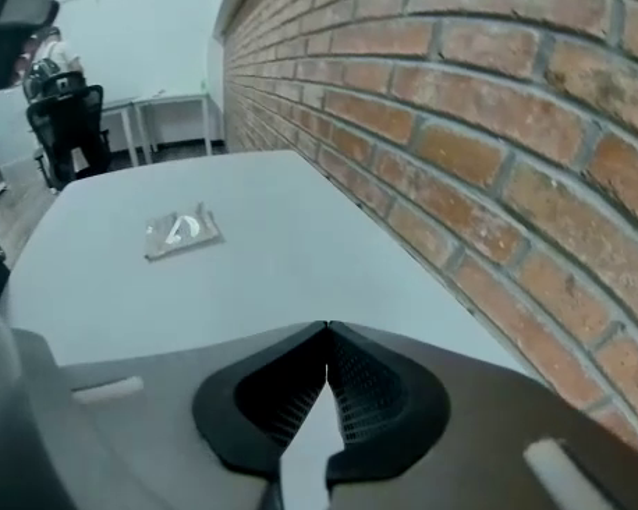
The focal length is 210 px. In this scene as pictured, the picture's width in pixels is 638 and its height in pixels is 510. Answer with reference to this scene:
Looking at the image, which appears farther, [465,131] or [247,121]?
[247,121]

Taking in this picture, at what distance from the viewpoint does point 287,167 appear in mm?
447

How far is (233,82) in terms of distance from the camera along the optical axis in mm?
1257

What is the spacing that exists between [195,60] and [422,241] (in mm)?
3062

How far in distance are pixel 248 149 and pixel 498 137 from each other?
4.062 feet

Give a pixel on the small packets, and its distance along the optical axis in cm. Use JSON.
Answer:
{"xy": [183, 233], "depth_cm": 25.2}

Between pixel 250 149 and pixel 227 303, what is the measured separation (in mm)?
1114

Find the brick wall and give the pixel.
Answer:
(557, 110)

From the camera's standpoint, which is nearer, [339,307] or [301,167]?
[339,307]

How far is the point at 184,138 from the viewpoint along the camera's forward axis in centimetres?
226.2

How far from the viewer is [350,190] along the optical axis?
1.231 feet

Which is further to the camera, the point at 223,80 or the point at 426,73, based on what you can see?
the point at 223,80

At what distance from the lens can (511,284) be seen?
0.169 meters

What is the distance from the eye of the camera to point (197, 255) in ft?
0.789

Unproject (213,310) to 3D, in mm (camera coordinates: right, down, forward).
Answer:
(-105, 57, 198)

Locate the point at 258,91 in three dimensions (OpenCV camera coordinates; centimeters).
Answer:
(-27.7, -70.3, 72.8)

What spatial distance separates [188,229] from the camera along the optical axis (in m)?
0.257

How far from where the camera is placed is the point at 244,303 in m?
0.209

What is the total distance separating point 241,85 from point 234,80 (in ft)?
1.128
